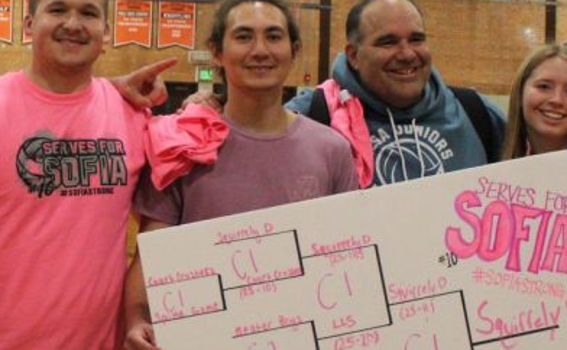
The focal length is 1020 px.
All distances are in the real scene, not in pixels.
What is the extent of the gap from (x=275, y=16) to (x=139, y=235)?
610 mm

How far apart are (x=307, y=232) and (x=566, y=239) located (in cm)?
62

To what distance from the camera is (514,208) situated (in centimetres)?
239

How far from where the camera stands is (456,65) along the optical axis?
63.2 ft

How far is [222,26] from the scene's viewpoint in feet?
8.01

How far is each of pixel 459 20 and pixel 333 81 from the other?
55.3ft

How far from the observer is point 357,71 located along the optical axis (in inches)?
106

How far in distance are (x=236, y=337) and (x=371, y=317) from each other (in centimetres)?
31

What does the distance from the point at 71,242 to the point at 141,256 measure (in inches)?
8.2

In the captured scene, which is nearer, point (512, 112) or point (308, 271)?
point (308, 271)

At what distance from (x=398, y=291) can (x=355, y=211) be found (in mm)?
201

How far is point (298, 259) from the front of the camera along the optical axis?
87.5 inches

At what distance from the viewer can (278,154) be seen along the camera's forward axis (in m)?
2.43

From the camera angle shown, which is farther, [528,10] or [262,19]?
[528,10]

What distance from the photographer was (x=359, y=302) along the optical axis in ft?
7.41

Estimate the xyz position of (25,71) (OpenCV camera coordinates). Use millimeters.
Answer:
(-599, -243, 2350)

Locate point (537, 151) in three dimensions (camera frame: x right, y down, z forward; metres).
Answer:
(0.62, -0.06, 2.65)

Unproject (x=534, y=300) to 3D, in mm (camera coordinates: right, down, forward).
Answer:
(561, 285, 2397)

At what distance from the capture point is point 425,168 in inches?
103

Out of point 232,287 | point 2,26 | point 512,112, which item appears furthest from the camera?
point 2,26

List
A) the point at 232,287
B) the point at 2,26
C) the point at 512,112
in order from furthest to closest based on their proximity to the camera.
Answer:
the point at 2,26
the point at 512,112
the point at 232,287

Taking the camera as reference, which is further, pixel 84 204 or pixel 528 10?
pixel 528 10

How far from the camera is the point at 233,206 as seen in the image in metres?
2.36
